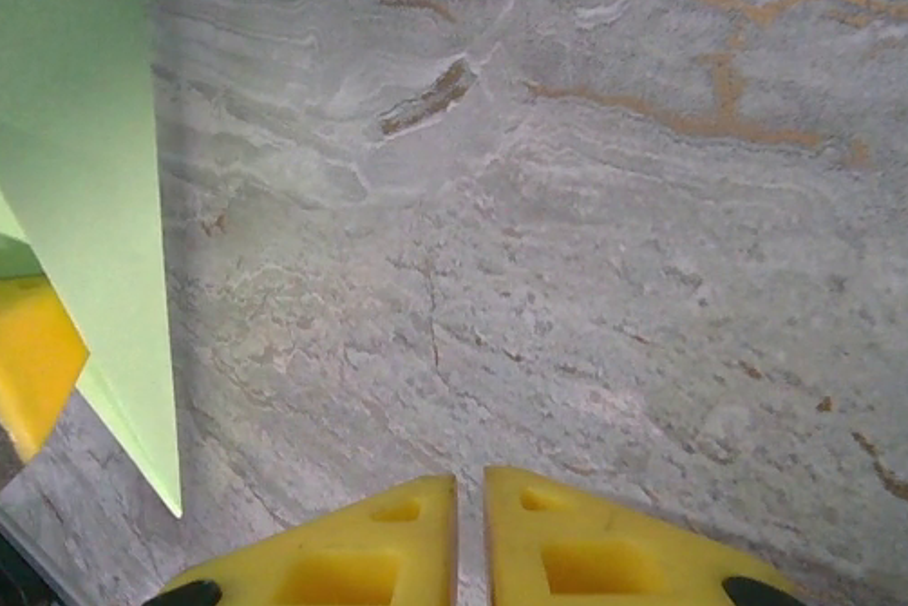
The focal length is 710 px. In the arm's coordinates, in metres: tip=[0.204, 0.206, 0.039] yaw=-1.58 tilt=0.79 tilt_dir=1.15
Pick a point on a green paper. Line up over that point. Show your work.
Green paper: pixel (40, 156)
Where the gripper would land: (583, 439)
Gap right in the image ≈ -0.107 m
Gap up in the image ≈ 0.045 m
Image right, in the arm's axes = (cos(yaw), sin(yaw)) = (cos(-1.58), sin(-1.58)) = (-0.009, -1.000)
Image up, in the arm's axes = (-sin(yaw), cos(yaw)) = (1.000, -0.009)
Move = gap right × image right + gap up × image up = -0.107 × (-0.009, -1.000) + 0.045 × (1.000, -0.009) = (0.046, 0.107) m
Goal = tip + move = (0.204, 0.206) + (0.046, 0.107) = (0.250, 0.313) m
Distance to move = √(0.046² + 0.107²) = 0.116 m
Lined up before the move (within 0.02 m)? 0.116 ≥ 0.02, so no
